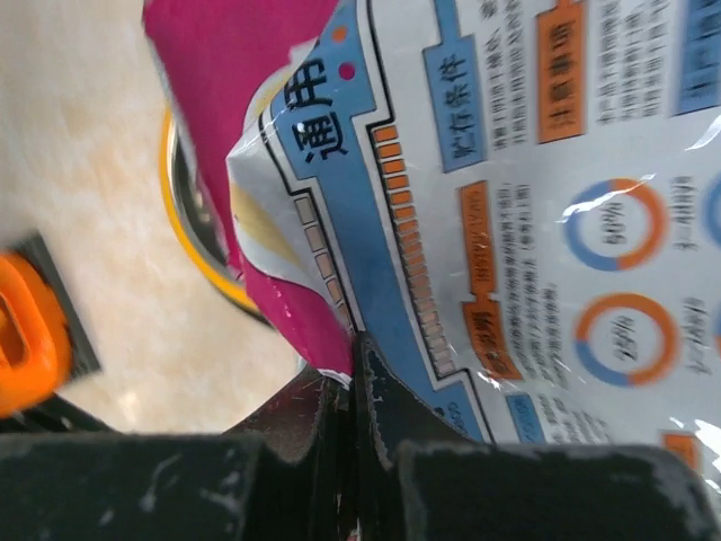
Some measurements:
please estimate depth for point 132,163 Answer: 35.7 centimeters
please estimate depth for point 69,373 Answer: 40.4 centimeters
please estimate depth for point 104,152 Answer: 36.5 centimeters
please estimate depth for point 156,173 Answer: 35.1 centimeters
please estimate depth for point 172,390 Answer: 38.1 centimeters
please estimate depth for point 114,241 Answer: 37.6 centimeters
